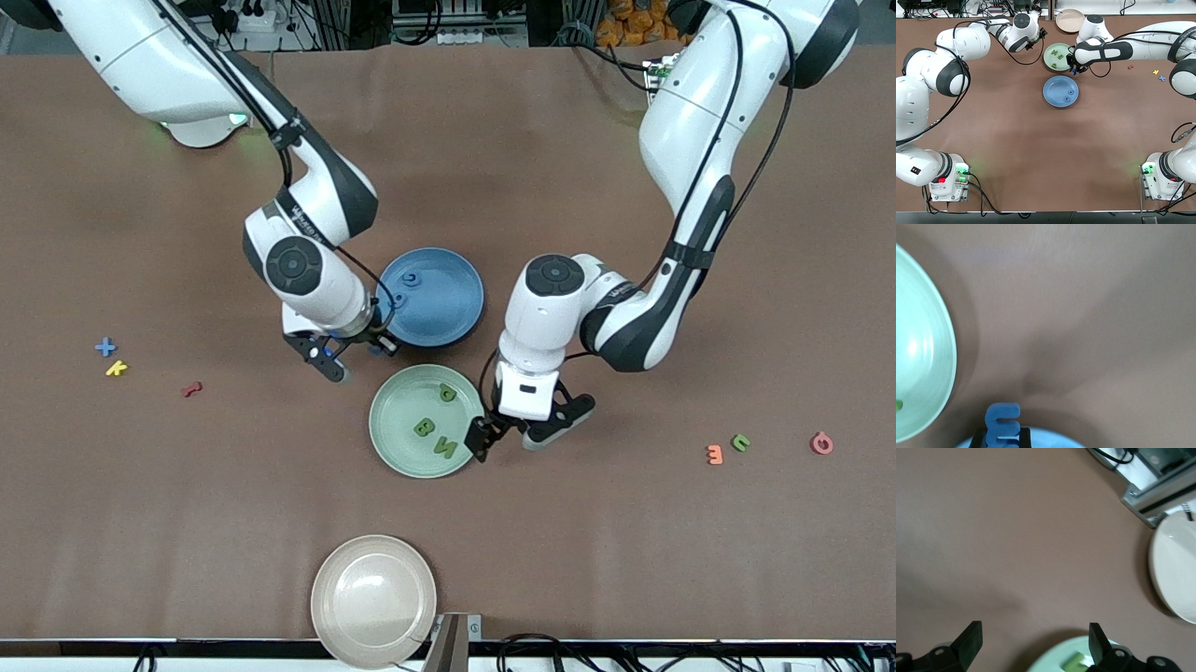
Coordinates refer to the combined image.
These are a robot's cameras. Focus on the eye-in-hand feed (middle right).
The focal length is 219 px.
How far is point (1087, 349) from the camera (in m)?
0.201
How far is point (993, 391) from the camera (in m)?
0.218
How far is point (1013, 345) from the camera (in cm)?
20.4
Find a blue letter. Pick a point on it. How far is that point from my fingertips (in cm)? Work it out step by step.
Where the fingertips would meet: at (1002, 438), depth: about 16.4 cm
Blue letter: at (1002, 426), depth: about 14.8 cm
Forward = object depth - fingertip depth = 14.8 - 16.4 = -1.6 cm
Right of the fingertips: about 0.1 cm
Down from the fingertips: about -1.4 cm
Total distance = sqrt(forward^2 + right^2 + down^2) = sqrt((-1.6)^2 + 0.1^2 + (-1.4)^2) = 2.1 cm
